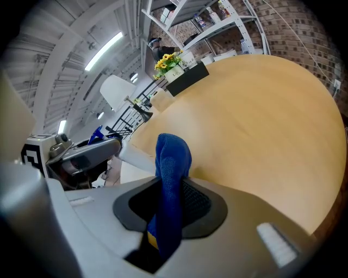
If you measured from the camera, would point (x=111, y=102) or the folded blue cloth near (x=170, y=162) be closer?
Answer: the folded blue cloth near (x=170, y=162)
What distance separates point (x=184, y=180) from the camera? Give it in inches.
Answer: about 3.4 in
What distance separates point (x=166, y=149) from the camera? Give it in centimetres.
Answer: about 10.6 cm
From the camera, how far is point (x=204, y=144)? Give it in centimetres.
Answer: about 16.5 cm
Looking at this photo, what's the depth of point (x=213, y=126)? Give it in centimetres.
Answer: about 17.3 cm
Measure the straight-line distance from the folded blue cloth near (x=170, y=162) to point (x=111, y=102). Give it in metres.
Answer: about 0.510 m
